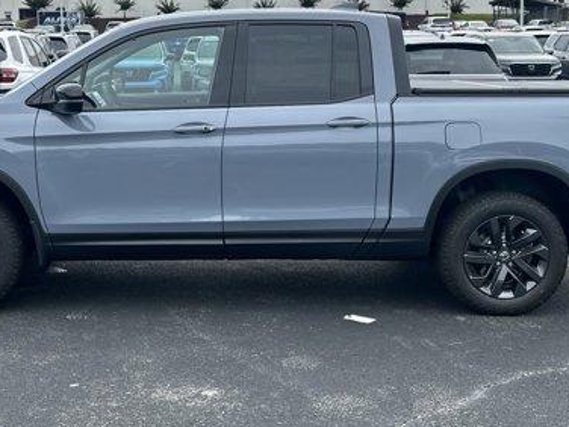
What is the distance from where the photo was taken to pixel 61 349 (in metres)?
5.43

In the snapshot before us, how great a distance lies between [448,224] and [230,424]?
225 cm

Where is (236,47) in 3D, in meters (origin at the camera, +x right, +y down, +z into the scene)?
(-0.29, -1.02, 5.90)

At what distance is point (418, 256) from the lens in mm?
6030

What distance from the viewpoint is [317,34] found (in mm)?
5988

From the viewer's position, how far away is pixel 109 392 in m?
4.78

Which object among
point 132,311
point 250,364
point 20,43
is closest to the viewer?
point 250,364

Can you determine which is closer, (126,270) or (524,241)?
(524,241)

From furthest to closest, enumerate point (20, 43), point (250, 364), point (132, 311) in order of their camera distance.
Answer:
1. point (20, 43)
2. point (132, 311)
3. point (250, 364)

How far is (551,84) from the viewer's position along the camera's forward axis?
6371 mm

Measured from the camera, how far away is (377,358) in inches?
209

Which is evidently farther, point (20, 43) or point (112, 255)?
point (20, 43)

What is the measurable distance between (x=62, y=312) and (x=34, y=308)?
8.9 inches

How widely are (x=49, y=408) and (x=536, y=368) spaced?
253 cm

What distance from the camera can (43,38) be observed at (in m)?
21.1

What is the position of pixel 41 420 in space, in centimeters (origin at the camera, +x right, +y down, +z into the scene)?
(-112, 95, 444)

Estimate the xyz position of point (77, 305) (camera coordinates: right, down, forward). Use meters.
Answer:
(-1.35, 0.60, 6.30)

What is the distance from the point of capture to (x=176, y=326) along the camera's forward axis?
19.2ft

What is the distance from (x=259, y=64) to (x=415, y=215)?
133 centimetres

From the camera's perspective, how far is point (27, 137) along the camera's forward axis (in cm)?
575

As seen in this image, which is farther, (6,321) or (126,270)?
(126,270)

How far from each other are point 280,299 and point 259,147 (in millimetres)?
1205

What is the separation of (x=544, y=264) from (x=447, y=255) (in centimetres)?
61
